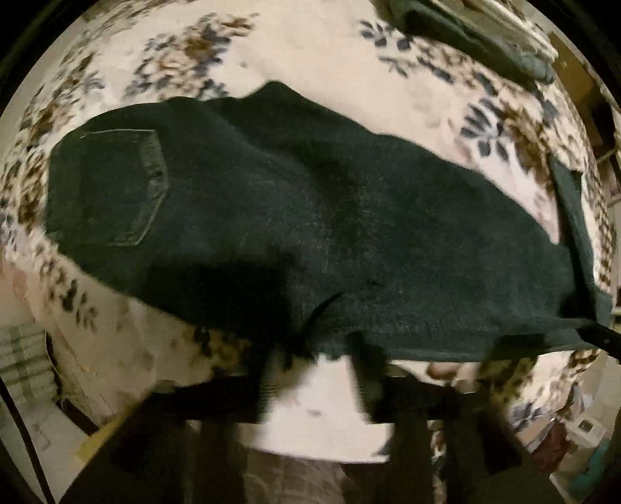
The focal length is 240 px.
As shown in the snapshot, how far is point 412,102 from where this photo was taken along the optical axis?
158 millimetres

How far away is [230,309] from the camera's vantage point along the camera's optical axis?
0.151 m

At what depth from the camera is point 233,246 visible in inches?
5.81

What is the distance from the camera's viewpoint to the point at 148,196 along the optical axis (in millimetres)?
144

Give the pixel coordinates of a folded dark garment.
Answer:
(477, 35)

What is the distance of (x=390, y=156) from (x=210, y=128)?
0.440 feet

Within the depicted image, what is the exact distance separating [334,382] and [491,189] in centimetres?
20.4

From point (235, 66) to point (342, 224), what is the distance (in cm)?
18.1

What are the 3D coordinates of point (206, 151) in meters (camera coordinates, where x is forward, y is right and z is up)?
(0.146, -0.077, 0.080)

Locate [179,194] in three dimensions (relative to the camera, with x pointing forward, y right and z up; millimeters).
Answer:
(145, -95, 48)

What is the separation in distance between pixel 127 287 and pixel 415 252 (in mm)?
218

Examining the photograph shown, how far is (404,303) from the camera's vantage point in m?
0.154

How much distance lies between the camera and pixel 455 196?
0.150 meters

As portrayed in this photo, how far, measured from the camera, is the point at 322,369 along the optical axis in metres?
0.165

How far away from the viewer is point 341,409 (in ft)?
0.543

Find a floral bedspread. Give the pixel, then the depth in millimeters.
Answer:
(318, 65), 157 millimeters
